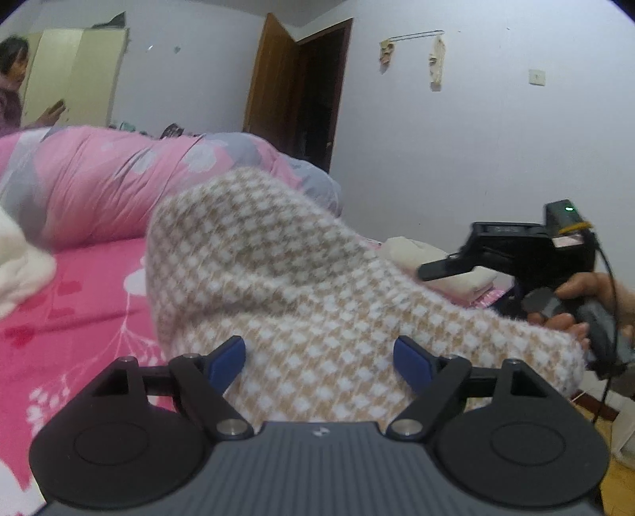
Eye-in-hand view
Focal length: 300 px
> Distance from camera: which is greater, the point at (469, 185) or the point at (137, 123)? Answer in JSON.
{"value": "point at (137, 123)"}
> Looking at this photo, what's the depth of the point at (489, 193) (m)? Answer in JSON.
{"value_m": 1.26}
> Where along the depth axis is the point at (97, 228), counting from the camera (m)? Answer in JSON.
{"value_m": 0.50}
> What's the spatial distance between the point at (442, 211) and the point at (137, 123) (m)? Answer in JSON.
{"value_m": 2.36}
